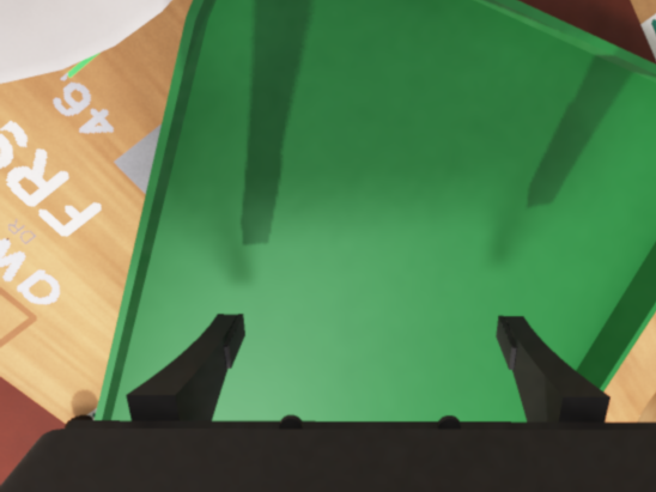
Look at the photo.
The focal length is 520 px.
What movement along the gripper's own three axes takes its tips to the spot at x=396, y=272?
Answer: 0.9 centimeters to the right, then 0.8 centimeters up, then 2.2 centimeters forward
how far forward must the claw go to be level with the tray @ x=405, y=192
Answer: 2.2 centimeters
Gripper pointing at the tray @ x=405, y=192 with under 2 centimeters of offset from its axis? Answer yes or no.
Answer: No
